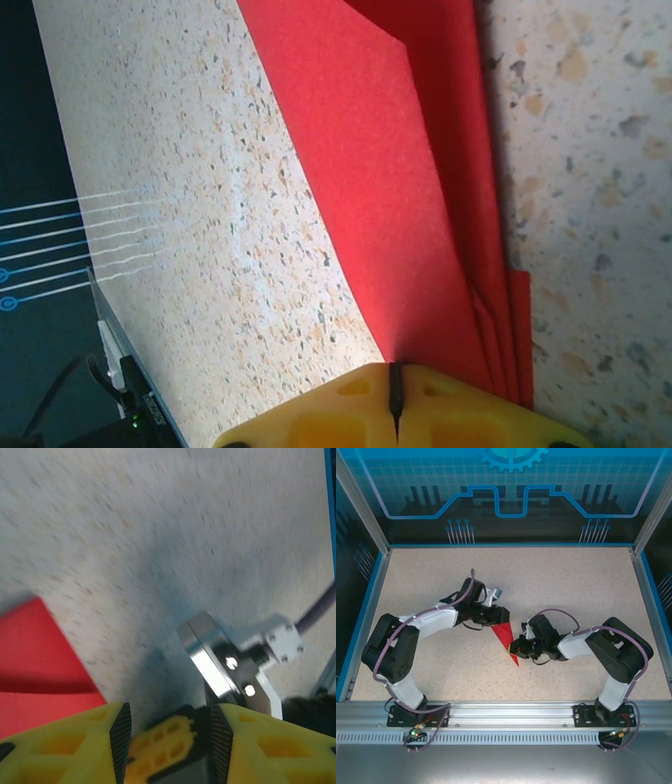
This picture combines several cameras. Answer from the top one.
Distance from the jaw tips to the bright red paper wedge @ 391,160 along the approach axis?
8 millimetres
